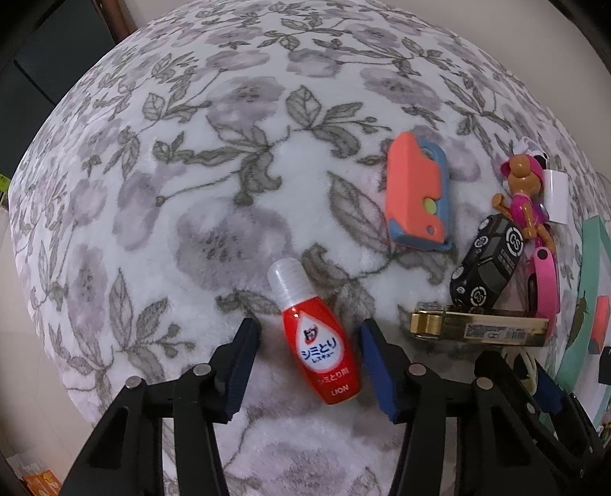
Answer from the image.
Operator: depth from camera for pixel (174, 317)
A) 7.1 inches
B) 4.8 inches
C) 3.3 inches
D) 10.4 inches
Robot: B
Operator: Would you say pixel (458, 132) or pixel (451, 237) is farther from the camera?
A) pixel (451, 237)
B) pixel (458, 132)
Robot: B
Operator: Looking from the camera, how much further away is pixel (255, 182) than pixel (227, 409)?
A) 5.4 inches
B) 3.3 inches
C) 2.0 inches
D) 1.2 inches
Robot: B
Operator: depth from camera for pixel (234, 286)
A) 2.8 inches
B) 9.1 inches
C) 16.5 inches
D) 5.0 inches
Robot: D
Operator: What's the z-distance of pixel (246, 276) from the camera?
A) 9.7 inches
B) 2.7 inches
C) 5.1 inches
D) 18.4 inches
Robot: C
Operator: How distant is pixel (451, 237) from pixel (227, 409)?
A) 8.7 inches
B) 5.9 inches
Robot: B
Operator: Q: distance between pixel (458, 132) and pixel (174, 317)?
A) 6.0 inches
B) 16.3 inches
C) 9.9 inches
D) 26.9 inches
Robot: C
